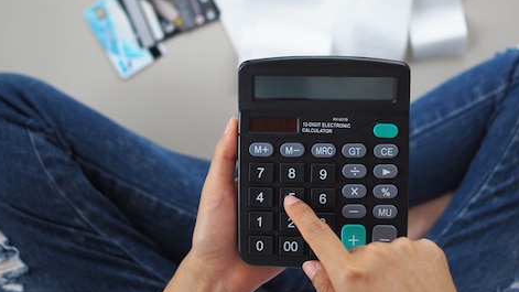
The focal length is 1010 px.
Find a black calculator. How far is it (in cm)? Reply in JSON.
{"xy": [322, 151], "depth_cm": 70.5}
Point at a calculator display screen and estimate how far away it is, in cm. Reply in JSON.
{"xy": [324, 88], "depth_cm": 71.1}
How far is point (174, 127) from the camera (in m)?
1.048
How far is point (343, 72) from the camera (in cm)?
70.6
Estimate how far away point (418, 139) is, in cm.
91.6
